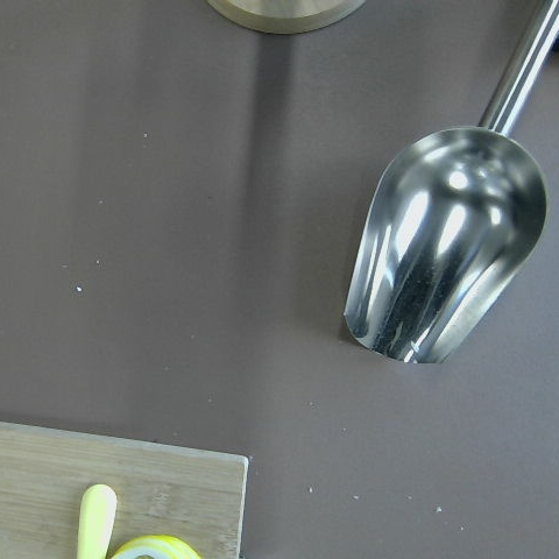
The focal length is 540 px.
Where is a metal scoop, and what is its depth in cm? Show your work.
Location: (445, 262)
Opposite edges: (420, 140), (543, 226)
Size in the image = √((543 - 420)² + (226 - 140)²) = 150 px
Real size ≈ 8.7 cm
Depth = focal length · real size / size in the image = 540 · 8.7 / 150 = 31.3 cm
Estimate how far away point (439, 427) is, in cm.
34.6
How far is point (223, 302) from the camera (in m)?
0.368
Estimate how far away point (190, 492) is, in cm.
34.3
